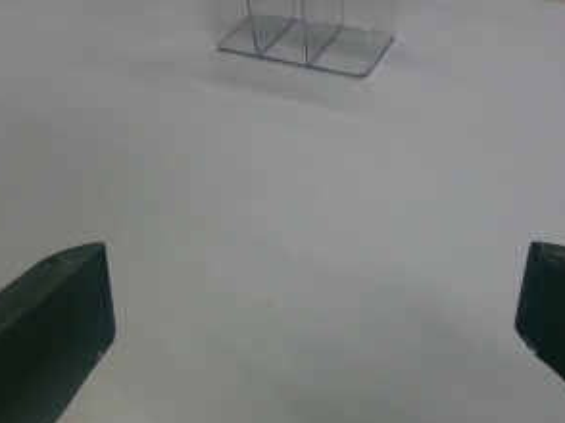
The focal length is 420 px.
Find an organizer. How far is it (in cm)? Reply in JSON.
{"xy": [329, 35], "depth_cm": 26.5}
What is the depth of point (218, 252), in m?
0.212
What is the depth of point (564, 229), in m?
0.192
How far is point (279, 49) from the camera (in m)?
0.297
